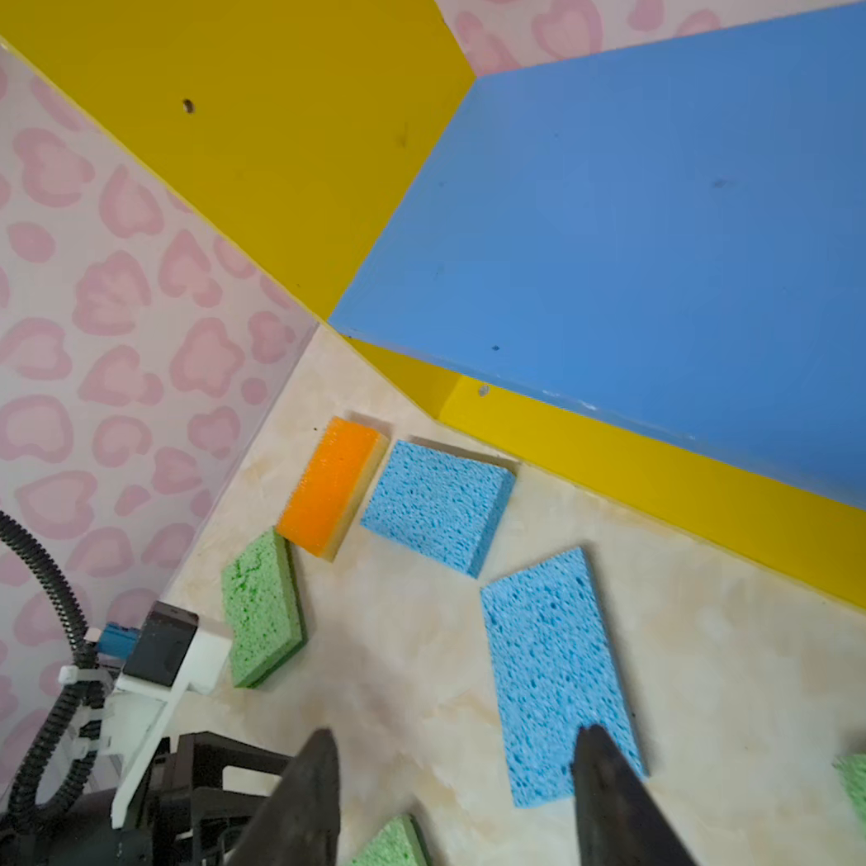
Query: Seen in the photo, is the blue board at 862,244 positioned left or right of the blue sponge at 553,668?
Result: right
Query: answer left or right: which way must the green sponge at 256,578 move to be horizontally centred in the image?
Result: right
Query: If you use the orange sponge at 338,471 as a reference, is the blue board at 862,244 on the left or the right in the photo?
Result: right
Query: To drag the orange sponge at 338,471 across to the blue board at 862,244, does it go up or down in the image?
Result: up
